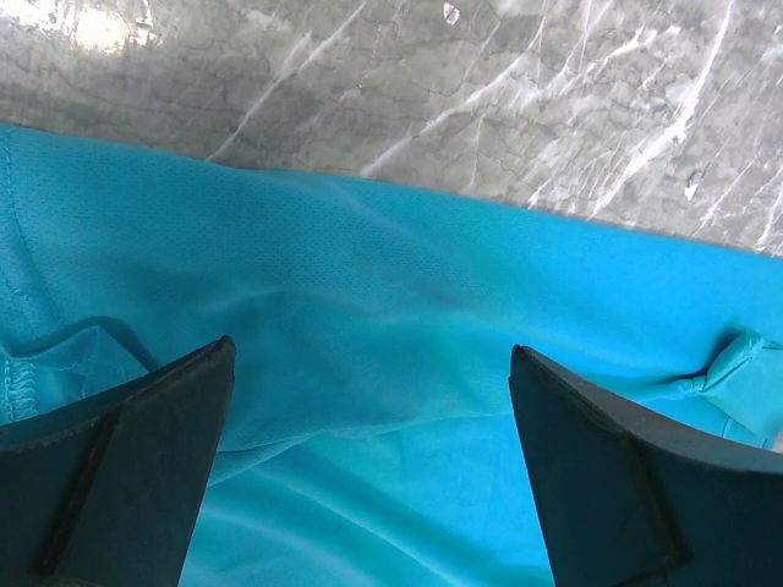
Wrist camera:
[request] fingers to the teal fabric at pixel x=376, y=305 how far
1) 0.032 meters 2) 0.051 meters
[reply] 2) 0.051 meters
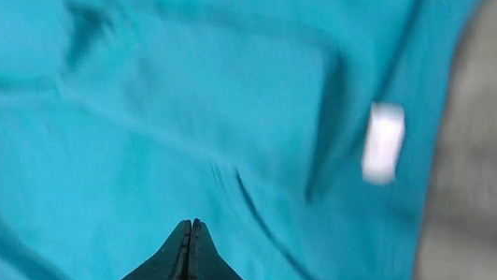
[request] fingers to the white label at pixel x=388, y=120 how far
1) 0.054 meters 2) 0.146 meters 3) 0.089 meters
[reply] 3) 0.089 meters
